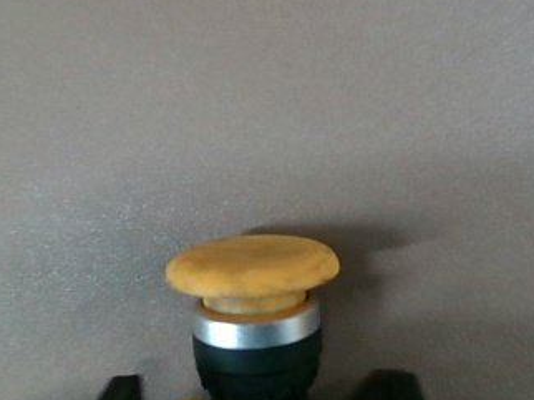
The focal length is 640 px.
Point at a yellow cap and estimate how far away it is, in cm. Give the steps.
Position in the image: (247, 274)
Edges: (166, 274), (335, 274)
Apparent size = 335 − 166 = 169 px
Real size ≈ 3.8 cm
Depth = focal length × real size ÷ apparent size = 640 × 3.8 ÷ 169 = 14.4 cm
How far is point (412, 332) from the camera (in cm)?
15.5
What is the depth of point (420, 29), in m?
0.152
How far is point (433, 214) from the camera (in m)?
0.153
